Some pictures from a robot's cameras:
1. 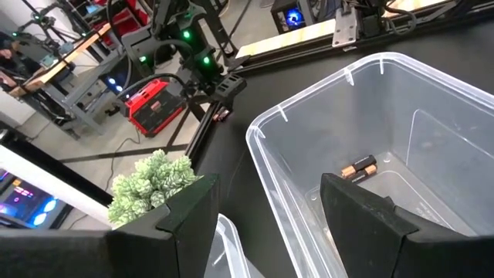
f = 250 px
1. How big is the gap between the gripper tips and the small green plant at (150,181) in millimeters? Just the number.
287
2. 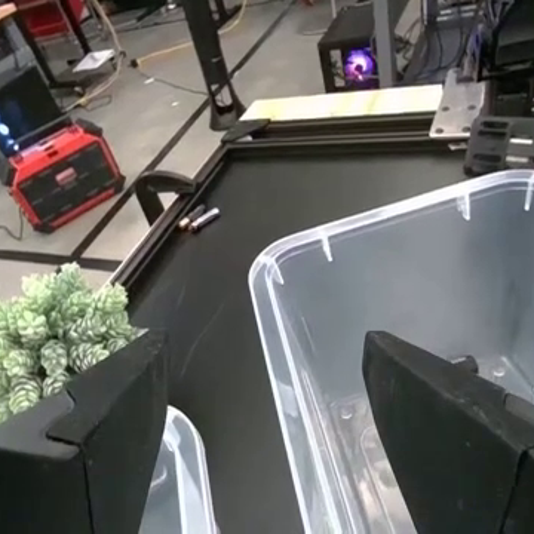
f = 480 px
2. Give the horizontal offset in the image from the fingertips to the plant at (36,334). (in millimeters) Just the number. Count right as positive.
-145
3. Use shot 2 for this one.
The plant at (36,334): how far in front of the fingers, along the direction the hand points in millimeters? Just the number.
206
